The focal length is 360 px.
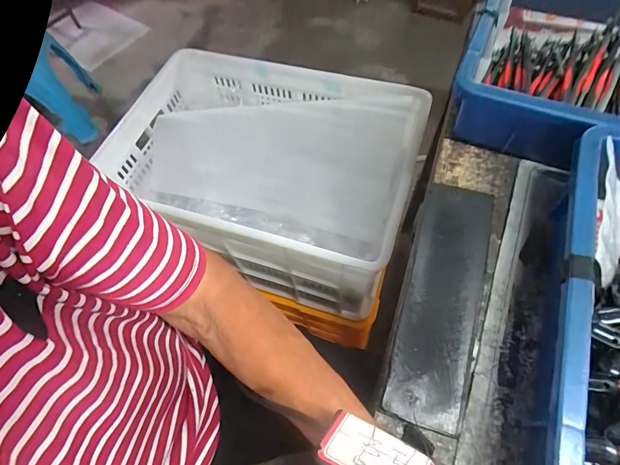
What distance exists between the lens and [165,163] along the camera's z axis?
0.65 meters

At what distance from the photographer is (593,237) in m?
0.24

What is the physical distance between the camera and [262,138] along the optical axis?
1.966 ft

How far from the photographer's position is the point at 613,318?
24.1cm

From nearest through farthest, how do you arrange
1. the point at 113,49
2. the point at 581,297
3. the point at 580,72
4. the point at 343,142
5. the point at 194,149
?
the point at 581,297
the point at 580,72
the point at 343,142
the point at 194,149
the point at 113,49

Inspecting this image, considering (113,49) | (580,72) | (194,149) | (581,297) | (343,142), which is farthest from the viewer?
(113,49)

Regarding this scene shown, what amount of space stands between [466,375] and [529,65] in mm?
306

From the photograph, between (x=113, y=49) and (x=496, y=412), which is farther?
(x=113, y=49)

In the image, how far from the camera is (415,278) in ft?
1.00

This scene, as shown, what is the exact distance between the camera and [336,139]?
546 mm

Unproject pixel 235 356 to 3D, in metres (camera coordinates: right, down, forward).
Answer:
(-0.053, 0.088, 0.254)

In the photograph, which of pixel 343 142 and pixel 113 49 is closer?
pixel 343 142

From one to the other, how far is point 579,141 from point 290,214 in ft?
1.35

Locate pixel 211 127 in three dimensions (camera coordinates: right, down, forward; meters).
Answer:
(-0.178, -0.191, 0.646)

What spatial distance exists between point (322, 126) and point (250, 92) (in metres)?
0.22

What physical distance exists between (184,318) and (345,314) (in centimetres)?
44.0

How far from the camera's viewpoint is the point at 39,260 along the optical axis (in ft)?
0.60

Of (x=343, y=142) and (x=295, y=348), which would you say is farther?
(x=343, y=142)

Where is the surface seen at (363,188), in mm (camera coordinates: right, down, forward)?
(87, -71, 583)

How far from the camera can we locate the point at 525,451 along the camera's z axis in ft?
0.83

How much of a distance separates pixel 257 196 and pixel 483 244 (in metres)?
0.39

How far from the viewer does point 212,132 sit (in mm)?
642
